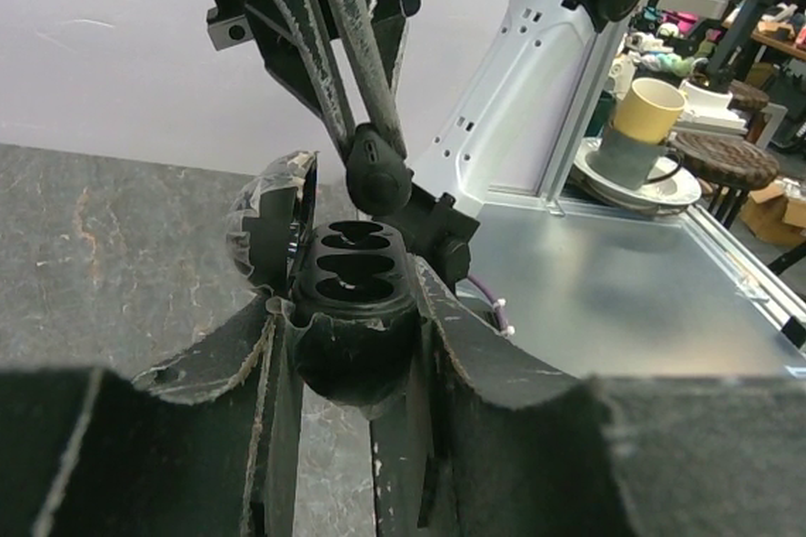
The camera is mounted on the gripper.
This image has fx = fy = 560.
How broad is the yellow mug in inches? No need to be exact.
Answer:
3 inches
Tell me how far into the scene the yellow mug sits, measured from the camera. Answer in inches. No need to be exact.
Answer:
32 inches
